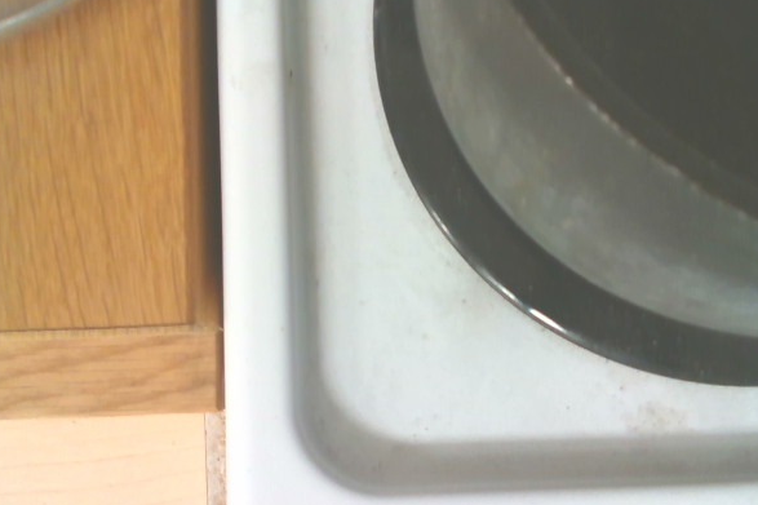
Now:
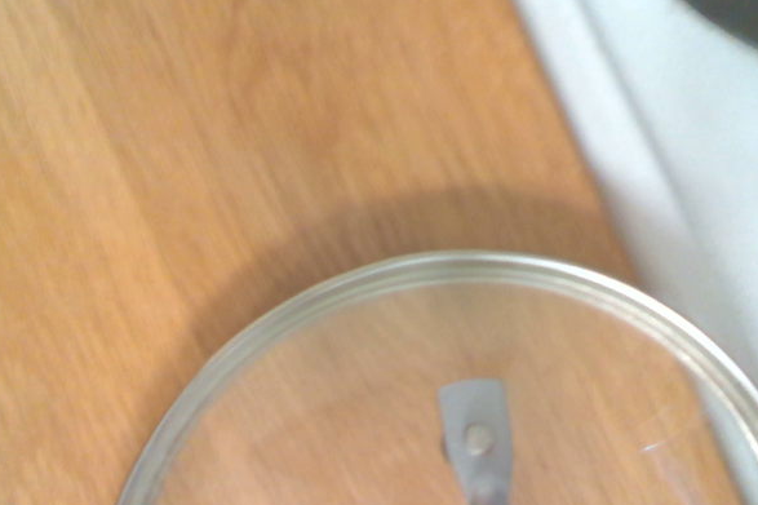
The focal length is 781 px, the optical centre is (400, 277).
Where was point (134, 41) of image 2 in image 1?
out of view
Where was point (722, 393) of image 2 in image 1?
out of view
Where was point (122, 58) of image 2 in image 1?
out of view
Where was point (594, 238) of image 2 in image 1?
out of view
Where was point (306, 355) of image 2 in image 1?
out of view
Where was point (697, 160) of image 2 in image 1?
out of view
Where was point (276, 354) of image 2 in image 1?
out of view
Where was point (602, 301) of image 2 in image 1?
out of view
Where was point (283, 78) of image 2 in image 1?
out of view
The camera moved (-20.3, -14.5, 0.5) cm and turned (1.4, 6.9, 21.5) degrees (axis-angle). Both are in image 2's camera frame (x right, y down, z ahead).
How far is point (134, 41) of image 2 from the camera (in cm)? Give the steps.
Match in image 1: out of view, so can't triangulate
Depth ≈ 19.5 cm
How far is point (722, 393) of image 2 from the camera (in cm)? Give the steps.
Match in image 1: out of view, so can't triangulate
Depth ≈ 19.6 cm
